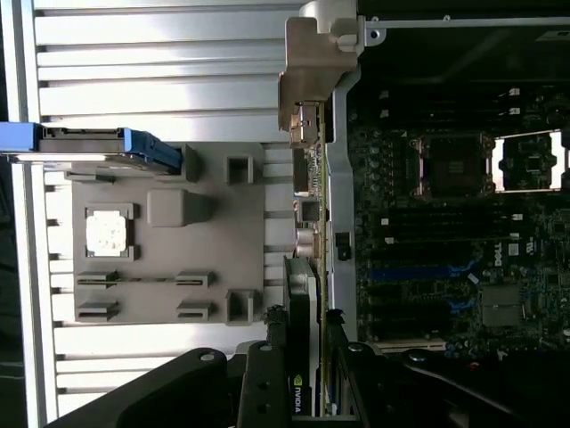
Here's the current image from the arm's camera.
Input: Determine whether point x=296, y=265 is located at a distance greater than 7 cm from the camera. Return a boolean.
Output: True
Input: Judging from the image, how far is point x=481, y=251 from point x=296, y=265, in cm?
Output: Approx. 32.9 cm
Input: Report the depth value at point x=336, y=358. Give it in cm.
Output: Approx. 11.1 cm
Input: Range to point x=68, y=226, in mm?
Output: Approx. 406 mm
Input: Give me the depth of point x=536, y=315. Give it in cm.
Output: Approx. 40.0 cm
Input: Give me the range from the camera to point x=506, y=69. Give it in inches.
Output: Approx. 13.9 in
